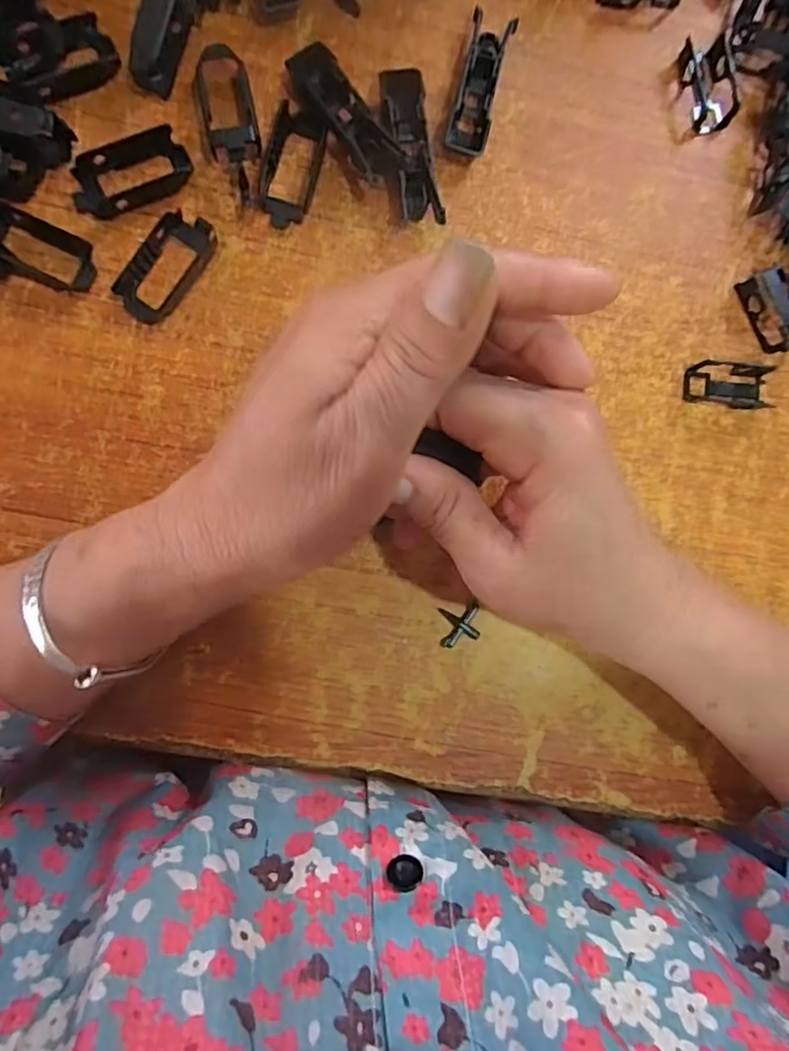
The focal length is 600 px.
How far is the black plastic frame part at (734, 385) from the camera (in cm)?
28.8
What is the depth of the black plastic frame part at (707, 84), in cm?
29.2
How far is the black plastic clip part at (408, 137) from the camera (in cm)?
27.1
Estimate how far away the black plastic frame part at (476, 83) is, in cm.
27.7
